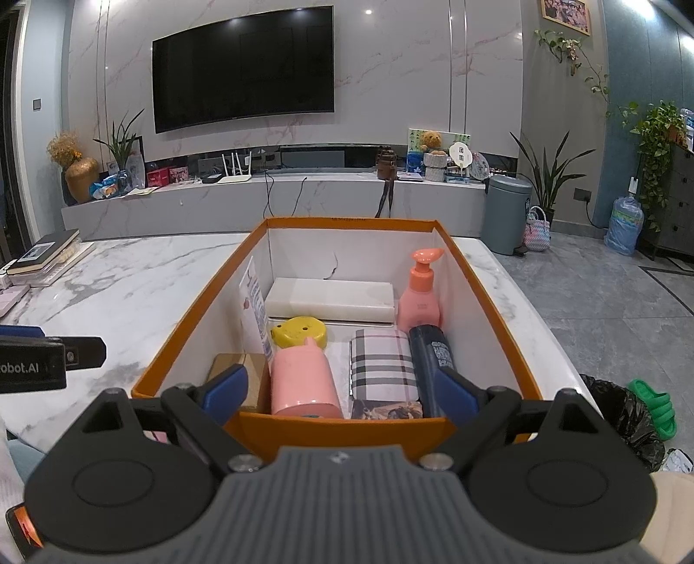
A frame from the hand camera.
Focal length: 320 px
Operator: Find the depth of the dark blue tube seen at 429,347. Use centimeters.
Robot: 28.4 cm
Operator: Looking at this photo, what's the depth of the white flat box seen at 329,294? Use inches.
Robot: 15.2 in
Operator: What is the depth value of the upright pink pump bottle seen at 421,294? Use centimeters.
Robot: 31.3 cm
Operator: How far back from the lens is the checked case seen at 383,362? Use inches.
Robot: 11.3 in
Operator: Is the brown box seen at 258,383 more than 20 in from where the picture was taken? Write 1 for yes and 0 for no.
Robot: 0
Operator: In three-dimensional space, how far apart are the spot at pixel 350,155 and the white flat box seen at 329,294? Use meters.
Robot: 1.699 m
